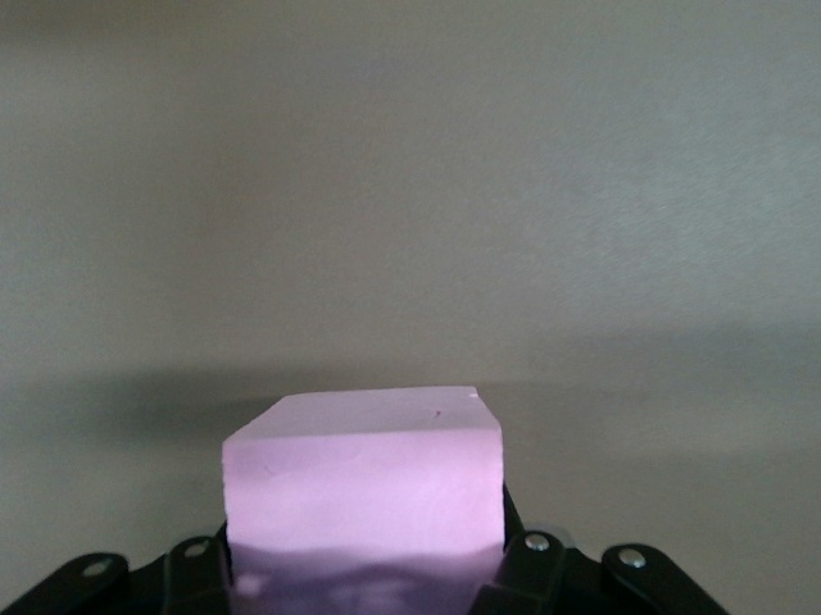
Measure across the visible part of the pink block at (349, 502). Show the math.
True span ≈ 6.1 cm
Opposite edges: (226, 505), (502, 499)
Apparent span = √((502 − 226)² + (505 − 499)²) = 276 px
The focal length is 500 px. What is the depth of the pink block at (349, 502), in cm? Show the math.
Depth = focal length × true span ÷ apparent span = 500 × 6.1 ÷ 276 = 11.1 cm
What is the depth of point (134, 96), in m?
0.214
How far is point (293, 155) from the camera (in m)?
0.211
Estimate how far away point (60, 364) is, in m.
0.220
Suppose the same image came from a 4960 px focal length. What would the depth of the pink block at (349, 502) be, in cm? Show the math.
Depth = focal length × true span ÷ apparent span = 4960 × 6.1 ÷ 276 = 109.6 cm
